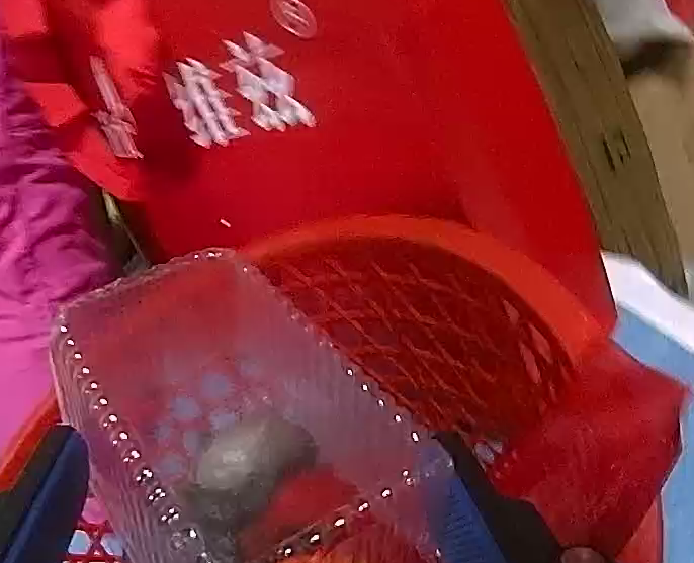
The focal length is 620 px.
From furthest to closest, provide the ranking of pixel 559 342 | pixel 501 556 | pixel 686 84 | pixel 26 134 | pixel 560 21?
pixel 686 84, pixel 560 21, pixel 26 134, pixel 559 342, pixel 501 556

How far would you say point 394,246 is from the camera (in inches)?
7.86

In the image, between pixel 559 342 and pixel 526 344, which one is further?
pixel 526 344

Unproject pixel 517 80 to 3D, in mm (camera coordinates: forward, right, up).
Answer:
(215, 64, 73)

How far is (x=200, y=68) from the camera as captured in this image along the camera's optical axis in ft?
0.753

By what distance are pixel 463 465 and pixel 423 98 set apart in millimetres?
114

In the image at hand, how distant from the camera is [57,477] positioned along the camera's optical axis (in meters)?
0.091

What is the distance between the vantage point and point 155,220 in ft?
1.156

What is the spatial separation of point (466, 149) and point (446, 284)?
0.044m

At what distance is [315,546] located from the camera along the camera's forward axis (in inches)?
3.38

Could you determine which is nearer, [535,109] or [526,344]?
[526,344]

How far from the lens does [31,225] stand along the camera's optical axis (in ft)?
1.121

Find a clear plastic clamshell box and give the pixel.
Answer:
[235, 467]

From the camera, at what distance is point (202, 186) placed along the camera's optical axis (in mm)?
283

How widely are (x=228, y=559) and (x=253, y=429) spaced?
0.99 inches

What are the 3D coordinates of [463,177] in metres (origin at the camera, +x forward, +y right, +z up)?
(0.195, 0.038, 0.033)

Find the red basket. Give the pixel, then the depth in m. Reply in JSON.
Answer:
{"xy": [395, 306], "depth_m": 0.219}

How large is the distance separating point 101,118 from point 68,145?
1.00 inches

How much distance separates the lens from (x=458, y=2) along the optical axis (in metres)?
0.191
